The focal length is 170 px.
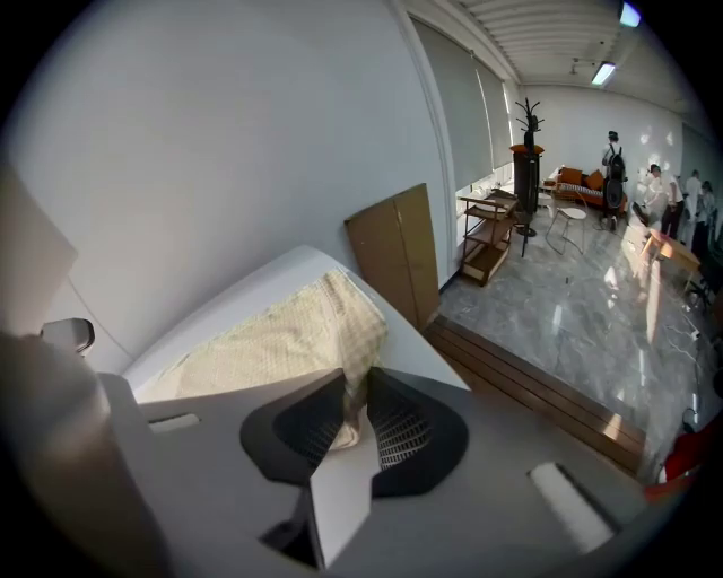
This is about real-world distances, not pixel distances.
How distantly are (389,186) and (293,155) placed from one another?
47.7 cm

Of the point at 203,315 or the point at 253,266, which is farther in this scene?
the point at 253,266

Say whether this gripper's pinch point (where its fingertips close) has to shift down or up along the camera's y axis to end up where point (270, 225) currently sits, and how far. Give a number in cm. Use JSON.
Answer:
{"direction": "up", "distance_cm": 26.8}

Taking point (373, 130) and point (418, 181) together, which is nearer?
point (373, 130)

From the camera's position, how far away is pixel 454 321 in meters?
1.254

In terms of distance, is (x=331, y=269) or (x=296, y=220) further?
(x=296, y=220)

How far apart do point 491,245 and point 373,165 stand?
3.945ft

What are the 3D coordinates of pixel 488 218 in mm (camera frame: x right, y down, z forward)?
(998, -528, 1096)

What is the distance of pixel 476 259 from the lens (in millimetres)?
1522

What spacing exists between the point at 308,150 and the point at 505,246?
83.40 inches

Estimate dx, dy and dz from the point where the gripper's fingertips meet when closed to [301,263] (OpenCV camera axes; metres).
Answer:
(-0.131, -0.105, 0.276)

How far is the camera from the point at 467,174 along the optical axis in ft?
4.880

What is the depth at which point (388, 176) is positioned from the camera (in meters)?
0.752

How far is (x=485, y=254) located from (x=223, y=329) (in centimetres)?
205.3

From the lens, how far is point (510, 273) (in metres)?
1.423

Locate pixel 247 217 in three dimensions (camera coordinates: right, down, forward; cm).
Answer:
(-37.8, -23.1, 48.9)

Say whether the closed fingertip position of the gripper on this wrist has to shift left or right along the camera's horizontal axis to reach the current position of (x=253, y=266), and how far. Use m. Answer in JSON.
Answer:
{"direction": "left", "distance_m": 0.377}

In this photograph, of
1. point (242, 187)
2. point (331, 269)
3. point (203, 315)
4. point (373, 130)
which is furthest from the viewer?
point (373, 130)

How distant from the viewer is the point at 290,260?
0.432 meters

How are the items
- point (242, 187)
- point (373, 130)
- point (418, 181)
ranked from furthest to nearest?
point (418, 181)
point (373, 130)
point (242, 187)

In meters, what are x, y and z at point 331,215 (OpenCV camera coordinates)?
(-0.118, -0.290, 0.661)

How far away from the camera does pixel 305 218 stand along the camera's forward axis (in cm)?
60.8

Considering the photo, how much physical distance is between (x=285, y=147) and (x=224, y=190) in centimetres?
25.3

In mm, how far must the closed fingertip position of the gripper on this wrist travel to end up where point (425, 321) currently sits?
1407

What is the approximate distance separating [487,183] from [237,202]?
3.031 metres

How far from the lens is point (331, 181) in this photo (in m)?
0.610

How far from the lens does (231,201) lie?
43.9 cm
